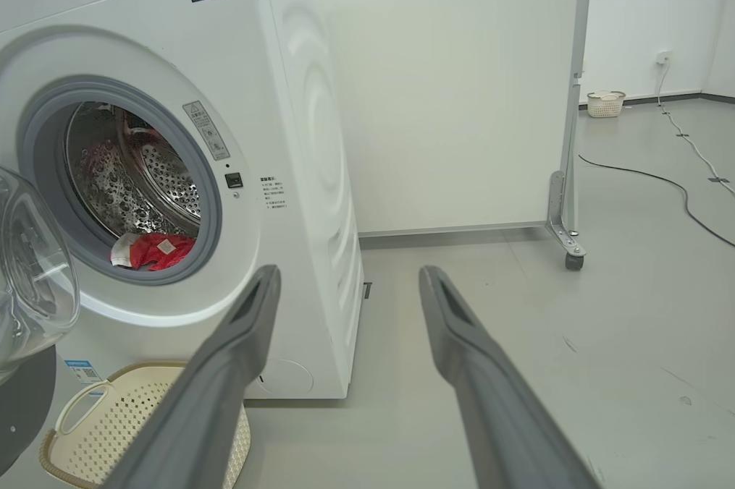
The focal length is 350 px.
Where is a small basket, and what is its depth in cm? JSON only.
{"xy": [83, 451], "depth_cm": 57.3}
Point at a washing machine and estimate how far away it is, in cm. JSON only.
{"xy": [144, 92], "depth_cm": 44.5}
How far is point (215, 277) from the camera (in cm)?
57.5
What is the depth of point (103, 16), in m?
0.390
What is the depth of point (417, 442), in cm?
56.9
